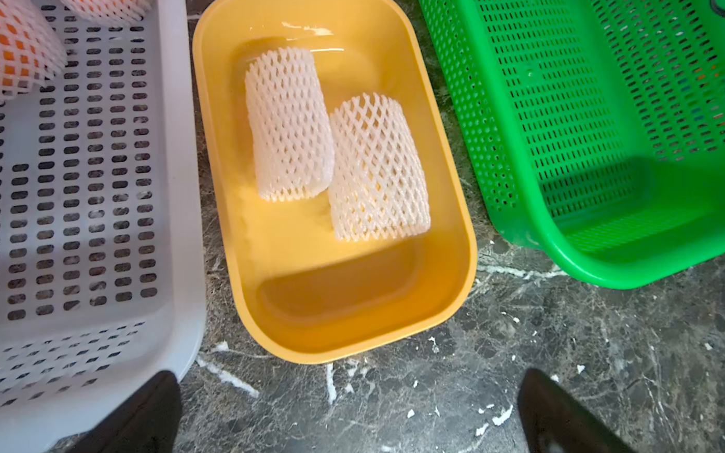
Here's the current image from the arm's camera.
Of the two, the spot at (100, 230) and the spot at (90, 378), the one nearest the camera is the spot at (90, 378).
The segment joining the spot at (447, 367) and the spot at (618, 181) has a length of 255 millimetres.
Of the spot at (447, 367) and the spot at (404, 311), the one nearer the lens is the spot at (404, 311).
Taking depth into account, the spot at (161, 447) and the spot at (404, 311) are 183 millimetres apart.
Looking through the camera, the spot at (161, 447) is about 90 millimetres away.
The picture puts the spot at (618, 181) at a depth of 369 millimetres.
The spot at (548, 153) sits 351 millimetres from the camera.
The real-world distance between the spot at (548, 153) and the spot at (100, 230) is approximately 397 millimetres.
